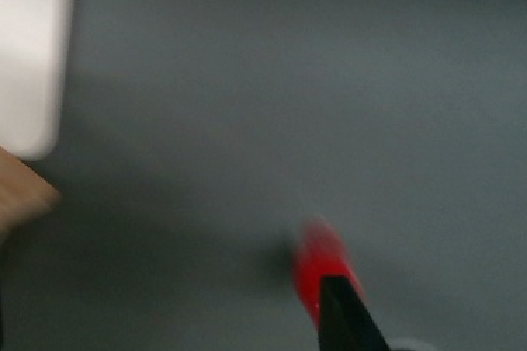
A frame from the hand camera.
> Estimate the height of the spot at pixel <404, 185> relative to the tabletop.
roughly 0 in
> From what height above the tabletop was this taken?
roughly 22 in
